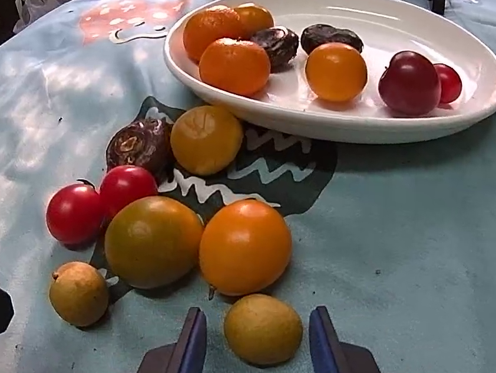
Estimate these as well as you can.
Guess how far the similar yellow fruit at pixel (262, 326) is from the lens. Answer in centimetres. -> approximately 11.9 cm
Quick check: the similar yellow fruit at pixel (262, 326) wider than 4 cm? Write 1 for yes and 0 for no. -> 0
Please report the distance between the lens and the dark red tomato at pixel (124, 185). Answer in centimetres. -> approximately 16.3 cm
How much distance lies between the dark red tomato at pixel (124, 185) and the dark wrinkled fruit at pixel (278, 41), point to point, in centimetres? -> approximately 15.4 cm
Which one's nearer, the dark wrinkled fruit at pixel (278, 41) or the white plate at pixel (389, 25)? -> the dark wrinkled fruit
